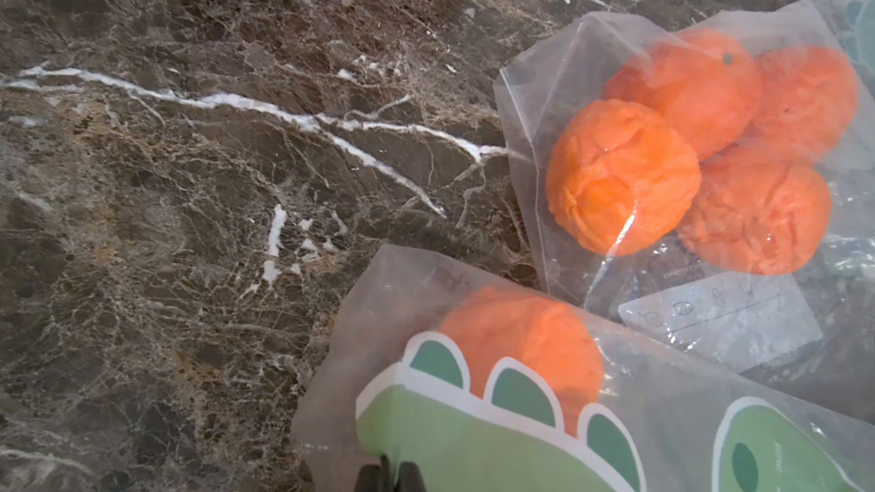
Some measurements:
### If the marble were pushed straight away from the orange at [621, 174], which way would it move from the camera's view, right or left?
left

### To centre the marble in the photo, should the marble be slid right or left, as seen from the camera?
right

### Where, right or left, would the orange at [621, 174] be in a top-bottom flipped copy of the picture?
right

